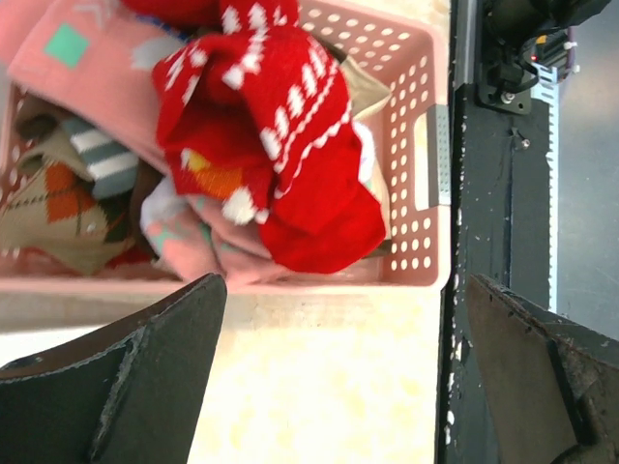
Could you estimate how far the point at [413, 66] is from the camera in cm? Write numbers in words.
Thirty-four centimetres.

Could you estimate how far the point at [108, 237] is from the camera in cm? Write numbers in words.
Twenty-eight centimetres.

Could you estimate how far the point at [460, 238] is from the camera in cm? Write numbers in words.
Forty centimetres.

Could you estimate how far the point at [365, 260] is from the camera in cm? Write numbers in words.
Thirty-six centimetres.

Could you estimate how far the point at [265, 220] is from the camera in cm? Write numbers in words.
Twenty-four centimetres.

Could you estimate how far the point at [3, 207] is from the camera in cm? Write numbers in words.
Twenty-four centimetres.

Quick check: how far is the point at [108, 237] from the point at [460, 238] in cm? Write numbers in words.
Thirty centimetres.

